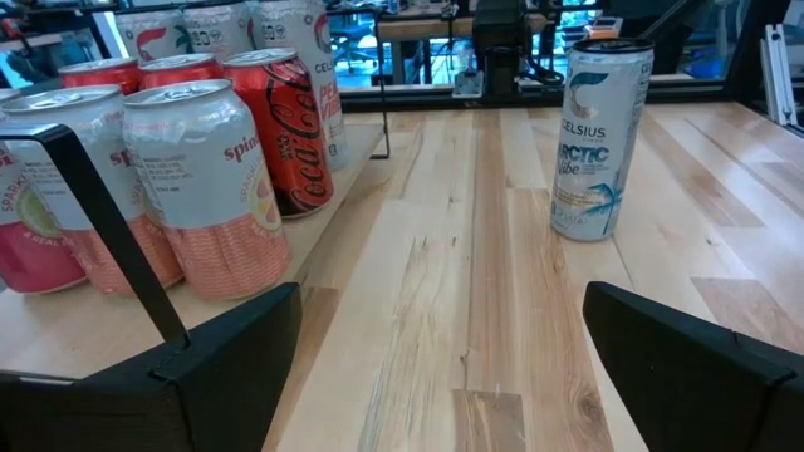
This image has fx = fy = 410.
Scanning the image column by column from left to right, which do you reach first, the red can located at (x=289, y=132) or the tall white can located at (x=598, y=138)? the red can
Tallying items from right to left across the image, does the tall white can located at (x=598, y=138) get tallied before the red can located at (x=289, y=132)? yes
